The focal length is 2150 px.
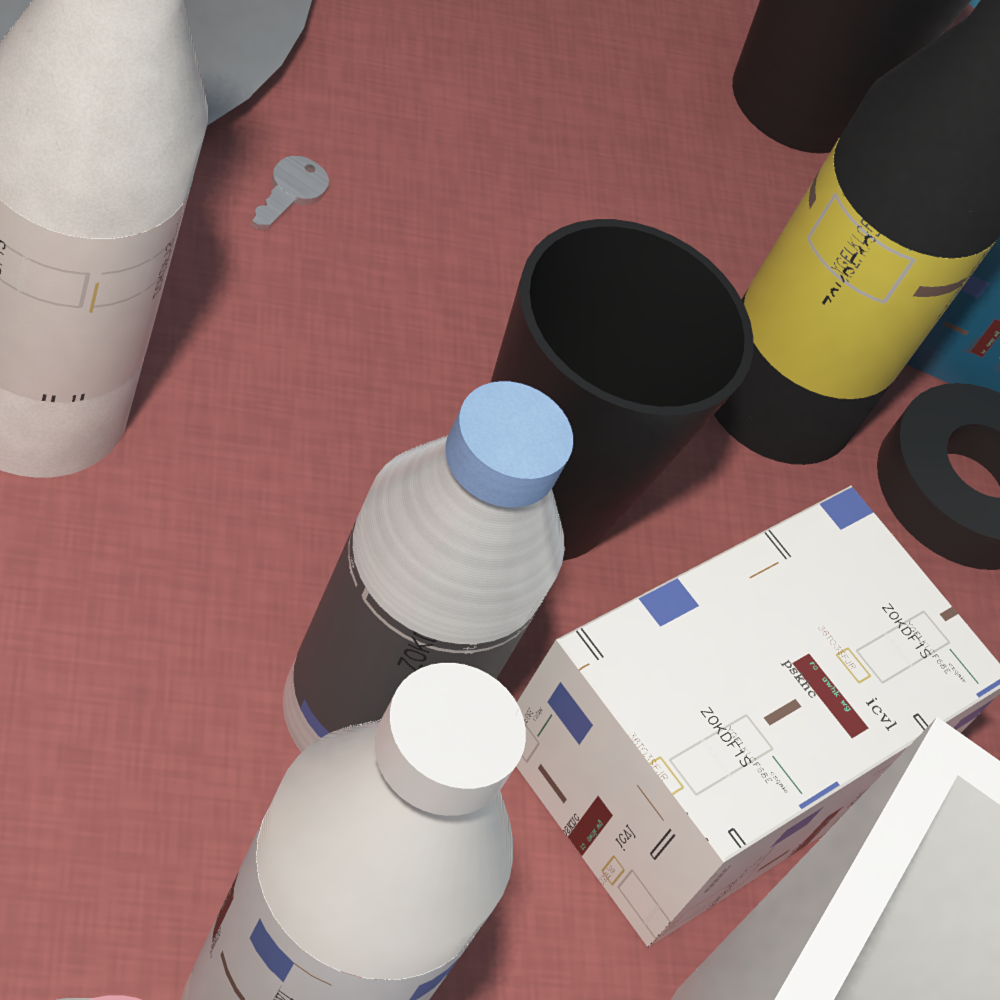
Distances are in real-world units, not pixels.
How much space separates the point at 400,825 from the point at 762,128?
0.467 m

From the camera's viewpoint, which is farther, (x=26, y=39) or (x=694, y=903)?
(x=694, y=903)

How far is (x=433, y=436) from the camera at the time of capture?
72.4cm

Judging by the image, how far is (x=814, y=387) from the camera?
73.0 cm

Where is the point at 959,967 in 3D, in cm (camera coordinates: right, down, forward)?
(11.5, 11.7, 54.0)

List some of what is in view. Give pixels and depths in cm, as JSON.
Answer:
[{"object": "bottle", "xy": [437, 562], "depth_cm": 55.5}, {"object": "cup", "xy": [629, 347], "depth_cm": 69.9}]

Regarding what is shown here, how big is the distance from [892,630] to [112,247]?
259mm

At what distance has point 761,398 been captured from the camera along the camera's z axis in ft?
2.443

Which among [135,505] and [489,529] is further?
[135,505]

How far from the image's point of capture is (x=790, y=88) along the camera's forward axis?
0.835 meters

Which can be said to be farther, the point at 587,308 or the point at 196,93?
the point at 587,308

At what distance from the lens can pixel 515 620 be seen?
57.3cm

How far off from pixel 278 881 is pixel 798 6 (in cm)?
45.0

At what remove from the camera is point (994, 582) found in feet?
2.501

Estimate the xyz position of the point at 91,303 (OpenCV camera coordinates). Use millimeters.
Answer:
(-114, -55, 602)

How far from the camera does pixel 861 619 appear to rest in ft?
2.144

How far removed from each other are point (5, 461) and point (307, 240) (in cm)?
14.9

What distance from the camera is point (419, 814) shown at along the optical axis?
463mm
